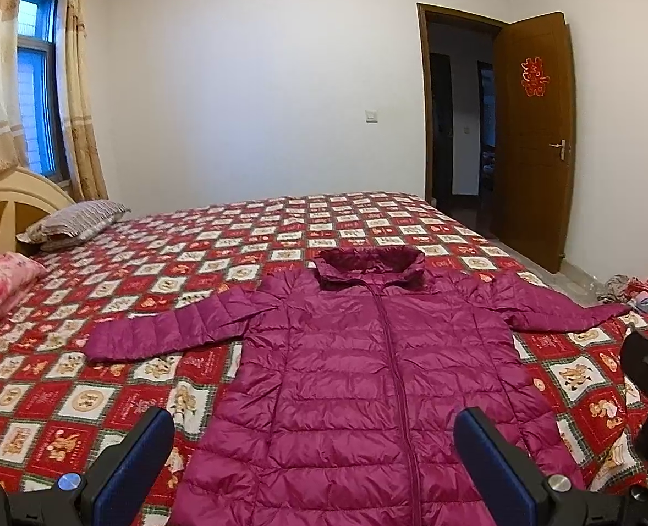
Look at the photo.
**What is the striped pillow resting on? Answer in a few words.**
Another pillow on the bed

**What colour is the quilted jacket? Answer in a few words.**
Purple-magenta

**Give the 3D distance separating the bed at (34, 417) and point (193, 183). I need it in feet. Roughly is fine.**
About 7 feet.

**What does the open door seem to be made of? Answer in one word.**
Wood

